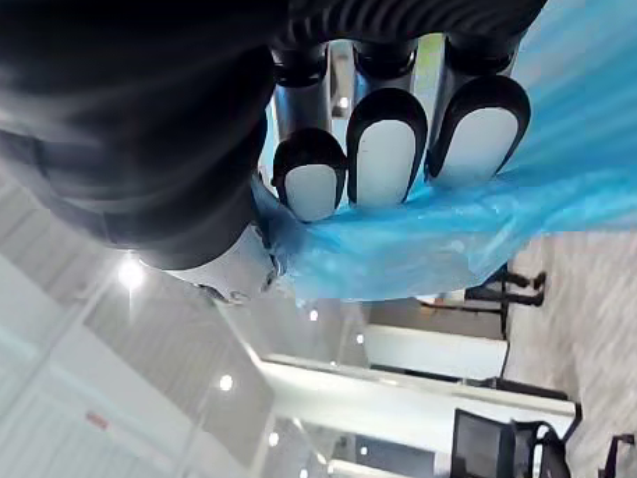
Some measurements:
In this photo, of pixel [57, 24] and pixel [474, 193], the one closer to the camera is pixel [57, 24].
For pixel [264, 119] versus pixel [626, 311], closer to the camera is pixel [264, 119].
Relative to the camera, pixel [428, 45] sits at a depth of 12 centimeters.
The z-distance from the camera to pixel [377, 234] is 13 centimeters.
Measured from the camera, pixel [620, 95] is 15 centimeters away.
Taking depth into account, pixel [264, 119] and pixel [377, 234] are 6 centimeters apart.
